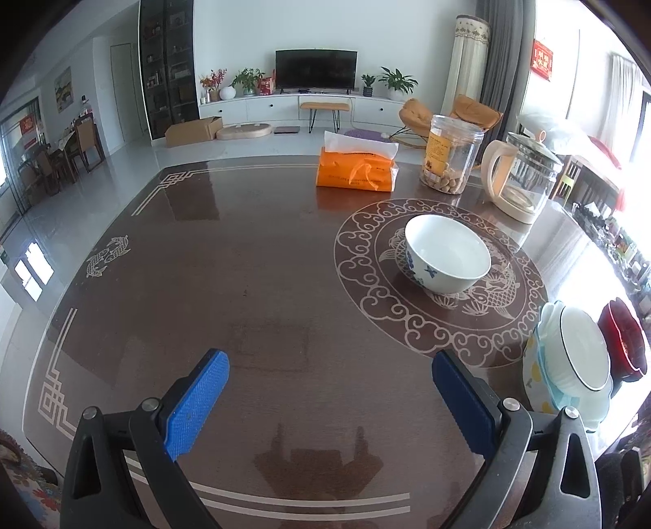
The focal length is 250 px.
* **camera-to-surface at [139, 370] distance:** 200 mm
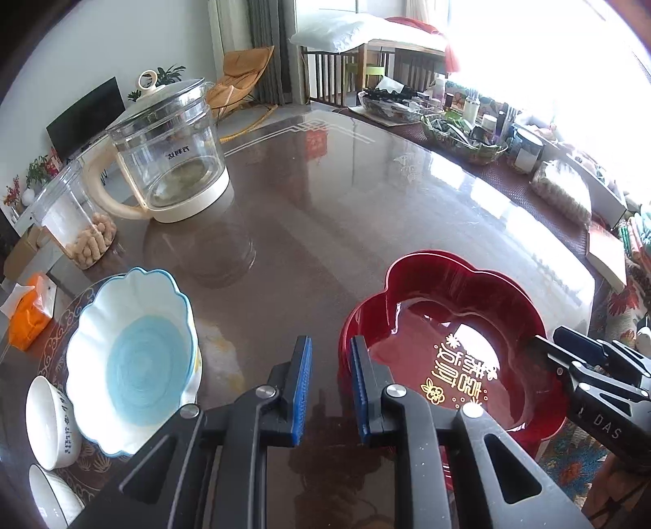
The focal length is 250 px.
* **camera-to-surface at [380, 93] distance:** 594 mm
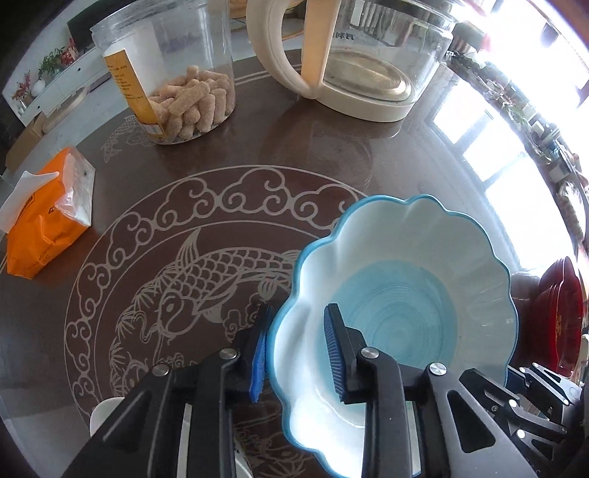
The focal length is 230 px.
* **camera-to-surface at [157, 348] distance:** 133 mm
